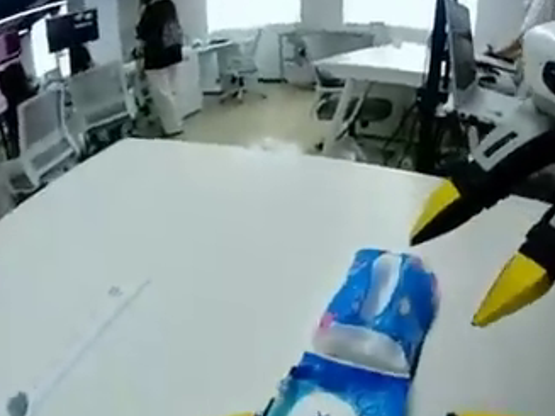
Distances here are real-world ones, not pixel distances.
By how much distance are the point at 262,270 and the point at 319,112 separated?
2126 millimetres

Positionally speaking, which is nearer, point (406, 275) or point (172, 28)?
point (406, 275)

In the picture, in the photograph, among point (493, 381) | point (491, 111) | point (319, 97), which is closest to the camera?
point (493, 381)

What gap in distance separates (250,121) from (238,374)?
140.50 inches

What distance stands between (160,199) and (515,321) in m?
0.616

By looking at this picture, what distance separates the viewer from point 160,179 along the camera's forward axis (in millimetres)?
750

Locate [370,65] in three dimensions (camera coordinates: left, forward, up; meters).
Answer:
(-0.504, 1.946, 0.851)

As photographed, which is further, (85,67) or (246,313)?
(85,67)

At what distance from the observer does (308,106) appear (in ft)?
13.377

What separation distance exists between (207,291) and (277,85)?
5.110 metres

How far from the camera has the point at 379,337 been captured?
29.8 centimetres

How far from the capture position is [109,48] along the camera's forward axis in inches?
218.08

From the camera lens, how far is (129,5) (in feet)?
17.986

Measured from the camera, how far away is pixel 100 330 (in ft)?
1.300

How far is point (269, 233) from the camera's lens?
0.529 meters

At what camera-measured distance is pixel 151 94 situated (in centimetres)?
347.9

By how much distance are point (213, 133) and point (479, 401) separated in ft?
11.579

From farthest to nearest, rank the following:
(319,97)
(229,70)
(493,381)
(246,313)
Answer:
1. (229,70)
2. (319,97)
3. (246,313)
4. (493,381)

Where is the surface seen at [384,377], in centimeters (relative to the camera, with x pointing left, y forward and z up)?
(-8.8, 27.2, -14.5)

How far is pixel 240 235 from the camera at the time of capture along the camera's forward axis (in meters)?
0.533

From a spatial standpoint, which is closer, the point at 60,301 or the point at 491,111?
the point at 60,301

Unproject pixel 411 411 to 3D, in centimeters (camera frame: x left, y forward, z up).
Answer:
(-11.3, 26.5, -18.0)

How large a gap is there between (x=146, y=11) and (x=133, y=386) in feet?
11.754
